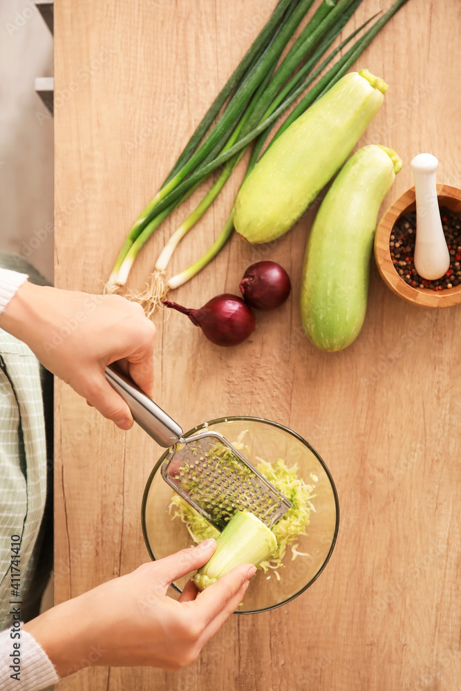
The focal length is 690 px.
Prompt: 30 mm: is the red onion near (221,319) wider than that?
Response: Yes

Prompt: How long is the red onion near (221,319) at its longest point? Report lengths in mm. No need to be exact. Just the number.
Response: 85

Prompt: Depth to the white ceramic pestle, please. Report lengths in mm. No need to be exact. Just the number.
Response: 590

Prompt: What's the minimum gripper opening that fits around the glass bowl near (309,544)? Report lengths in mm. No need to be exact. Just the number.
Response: 172

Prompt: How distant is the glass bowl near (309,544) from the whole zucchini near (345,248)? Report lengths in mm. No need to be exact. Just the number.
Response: 262

